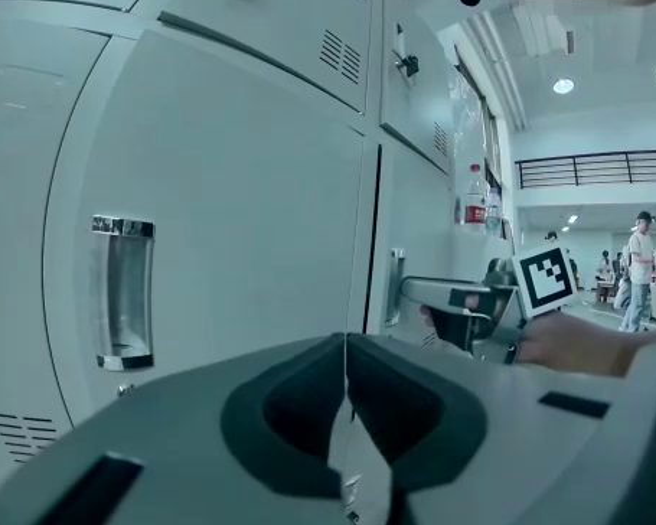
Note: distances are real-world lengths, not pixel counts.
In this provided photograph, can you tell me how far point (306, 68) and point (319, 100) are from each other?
0.136ft

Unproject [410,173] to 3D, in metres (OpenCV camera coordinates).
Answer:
(0.136, -0.144, 0.323)

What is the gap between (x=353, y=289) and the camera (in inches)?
10.69

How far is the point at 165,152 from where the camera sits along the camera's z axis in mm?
126

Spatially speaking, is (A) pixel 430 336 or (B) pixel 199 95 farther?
(A) pixel 430 336

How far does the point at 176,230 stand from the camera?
142 mm

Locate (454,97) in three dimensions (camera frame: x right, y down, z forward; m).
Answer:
(0.443, -0.564, 0.550)

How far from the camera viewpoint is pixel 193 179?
0.144 meters

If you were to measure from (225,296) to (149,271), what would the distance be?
61 mm

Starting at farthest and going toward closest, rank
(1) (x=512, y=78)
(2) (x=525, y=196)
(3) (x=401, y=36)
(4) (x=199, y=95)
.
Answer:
(2) (x=525, y=196), (1) (x=512, y=78), (3) (x=401, y=36), (4) (x=199, y=95)

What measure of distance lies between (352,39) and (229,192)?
0.964 ft

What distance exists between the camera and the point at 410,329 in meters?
0.354

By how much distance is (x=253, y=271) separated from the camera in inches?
7.30

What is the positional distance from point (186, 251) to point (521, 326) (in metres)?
0.308

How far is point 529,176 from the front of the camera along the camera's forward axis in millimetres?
3818

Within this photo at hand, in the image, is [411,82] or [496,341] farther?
[411,82]

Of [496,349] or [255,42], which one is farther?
[496,349]

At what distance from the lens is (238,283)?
178 mm

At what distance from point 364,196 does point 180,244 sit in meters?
0.208

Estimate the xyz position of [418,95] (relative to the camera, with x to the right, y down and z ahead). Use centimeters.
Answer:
(17.4, -31.6, 32.1)

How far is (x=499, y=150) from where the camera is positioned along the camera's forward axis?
404.1 cm

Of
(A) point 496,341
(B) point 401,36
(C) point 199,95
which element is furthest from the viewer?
(B) point 401,36

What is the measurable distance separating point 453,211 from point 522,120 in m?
6.948
